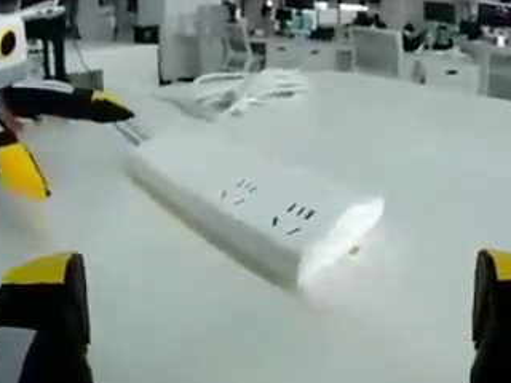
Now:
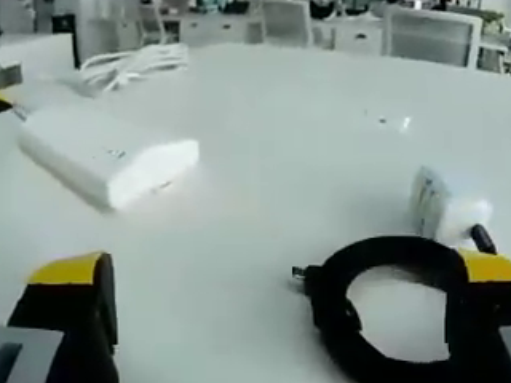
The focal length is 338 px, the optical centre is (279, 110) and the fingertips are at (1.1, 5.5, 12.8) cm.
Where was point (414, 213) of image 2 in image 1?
out of view
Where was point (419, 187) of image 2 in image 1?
out of view
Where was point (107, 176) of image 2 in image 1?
[299, 246]
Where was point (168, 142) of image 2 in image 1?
[357, 200]
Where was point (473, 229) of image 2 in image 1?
out of view
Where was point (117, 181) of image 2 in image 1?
[312, 253]
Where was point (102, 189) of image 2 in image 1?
[289, 260]
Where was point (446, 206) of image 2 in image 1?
out of view
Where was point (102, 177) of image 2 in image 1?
[290, 247]
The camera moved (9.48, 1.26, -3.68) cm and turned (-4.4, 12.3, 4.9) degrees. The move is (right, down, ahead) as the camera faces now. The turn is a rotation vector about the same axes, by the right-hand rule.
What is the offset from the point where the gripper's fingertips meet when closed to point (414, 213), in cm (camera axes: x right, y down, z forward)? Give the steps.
Same point in image 1: out of view, so can't triangulate
Depth ≈ 20.0 cm
Right of the camera ≈ 8.7 cm
Down from the camera ≈ 6.6 cm
Offset = (right, down, depth) − fingertips = (8.7, 6.6, 20.0) − (1.1, 5.5, 12.8) = (7.6, 1.1, 7.2) cm
If I closed now, would that point be between the fingertips? no
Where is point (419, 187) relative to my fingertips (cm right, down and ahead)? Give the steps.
Same point in image 1: out of view, so can't triangulate
Depth ≈ 19.3 cm
Right of the camera ≈ 8.6 cm
Down from the camera ≈ 4.8 cm
Offset = (right, down, depth) − fingertips = (8.6, 4.8, 19.3) − (1.1, 5.5, 12.8) = (7.5, -0.7, 6.5) cm
If I closed now, would that point be between the fingertips? no
